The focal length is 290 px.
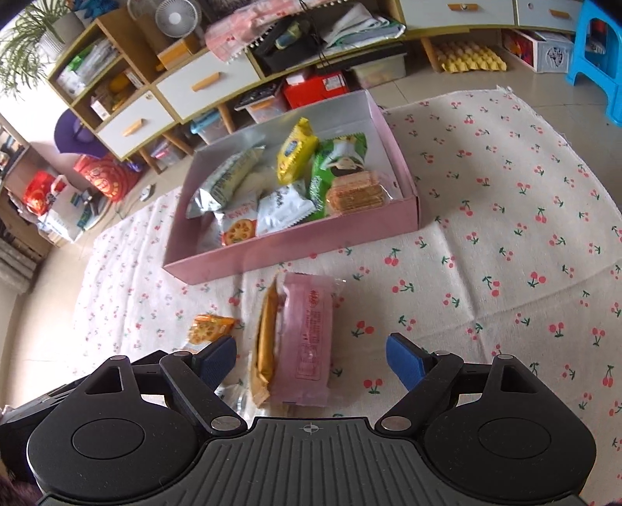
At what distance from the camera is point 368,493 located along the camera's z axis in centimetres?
3.8

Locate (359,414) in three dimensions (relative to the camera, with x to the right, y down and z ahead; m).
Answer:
(0.034, 0.105, 0.190)

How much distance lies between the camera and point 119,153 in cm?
104.4

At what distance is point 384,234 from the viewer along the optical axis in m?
0.248

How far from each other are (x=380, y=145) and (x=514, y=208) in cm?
16.7

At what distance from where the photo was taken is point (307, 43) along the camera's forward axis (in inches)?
29.89

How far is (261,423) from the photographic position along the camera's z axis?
0.188 feet

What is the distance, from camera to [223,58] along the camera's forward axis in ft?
2.532

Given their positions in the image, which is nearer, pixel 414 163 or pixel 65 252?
pixel 414 163

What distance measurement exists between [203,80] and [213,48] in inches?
5.42

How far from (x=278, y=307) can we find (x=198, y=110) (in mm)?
1063

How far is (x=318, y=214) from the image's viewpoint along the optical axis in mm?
249

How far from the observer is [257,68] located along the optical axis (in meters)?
0.832

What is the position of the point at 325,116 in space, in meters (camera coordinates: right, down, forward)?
(0.017, -0.197, 0.341)

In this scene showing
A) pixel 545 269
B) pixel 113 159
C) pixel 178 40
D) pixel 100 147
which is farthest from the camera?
pixel 113 159

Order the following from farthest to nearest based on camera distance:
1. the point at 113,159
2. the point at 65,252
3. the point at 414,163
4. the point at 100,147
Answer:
the point at 65,252 > the point at 113,159 > the point at 100,147 > the point at 414,163

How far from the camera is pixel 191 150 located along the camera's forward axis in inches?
45.65

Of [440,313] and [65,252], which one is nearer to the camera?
[440,313]

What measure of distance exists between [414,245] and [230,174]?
210mm

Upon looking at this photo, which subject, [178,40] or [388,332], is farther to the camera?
[178,40]

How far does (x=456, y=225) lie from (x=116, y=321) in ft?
1.415

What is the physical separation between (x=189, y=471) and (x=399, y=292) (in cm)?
20.7

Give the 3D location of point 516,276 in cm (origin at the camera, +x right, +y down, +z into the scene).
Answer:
(16.3, 0.6, 19.2)
